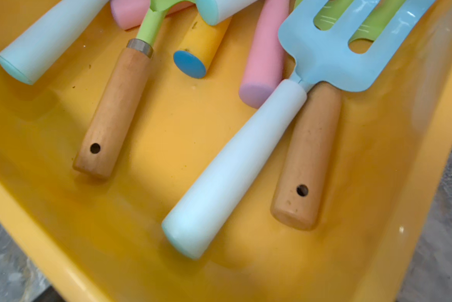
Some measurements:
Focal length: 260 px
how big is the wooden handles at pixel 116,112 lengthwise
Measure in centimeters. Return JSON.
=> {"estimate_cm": 8.3}
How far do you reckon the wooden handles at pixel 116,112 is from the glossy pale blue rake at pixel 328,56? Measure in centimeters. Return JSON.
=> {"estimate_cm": 12.3}
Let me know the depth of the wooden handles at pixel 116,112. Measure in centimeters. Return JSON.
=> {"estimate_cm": 14.9}
